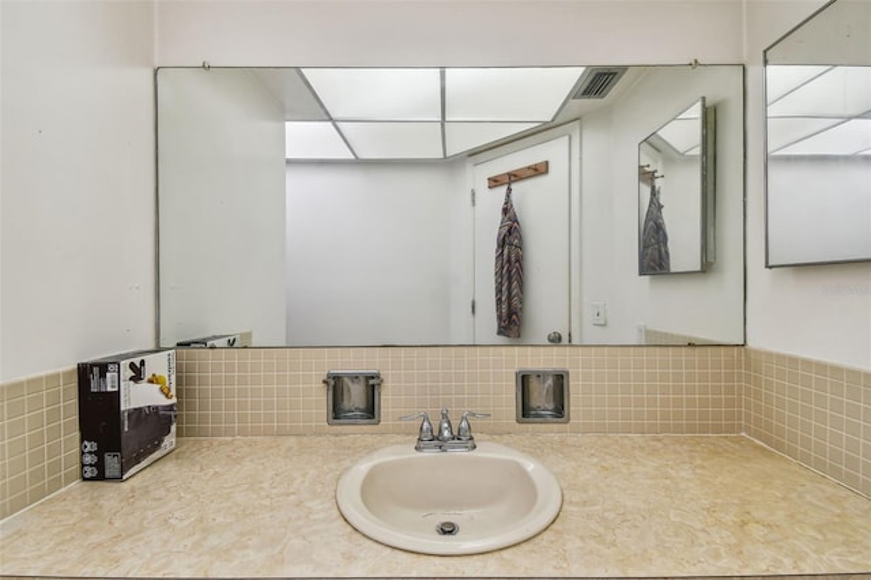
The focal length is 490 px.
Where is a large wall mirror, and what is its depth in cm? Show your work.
Position in the image: (430, 204)
Edge pixels: (161, 200), (741, 208)
Span in pixels = √((741 - 161)² + (208 - 200)²) = 580 px
Physical span ≈ 156.3 cm
Depth = focal length × physical span / span in pixels = 490 × 156.3 / 580 = 132.0 cm
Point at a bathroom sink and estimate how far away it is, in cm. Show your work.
Position in the image: (448, 498)
Edge pixels: (336, 498), (560, 498)
Span in pixels = 560 - 336 = 224 px
Physical span ≈ 51.1 cm
Depth = focal length × physical span / span in pixels = 490 × 51.1 / 224 = 111.8 cm
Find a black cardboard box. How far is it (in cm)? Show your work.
Position in the image: (127, 413)
Edge pixels: (105, 478), (146, 350)
Span in pixels = √((146 - 105)² + (478 - 350)²) = 134 px
Physical span ≈ 28.9 cm
Depth = focal length × physical span / span in pixels = 490 × 28.9 / 134 = 105.7 cm
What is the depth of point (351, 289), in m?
1.330
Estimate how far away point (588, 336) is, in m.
1.310
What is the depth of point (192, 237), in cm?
131.7
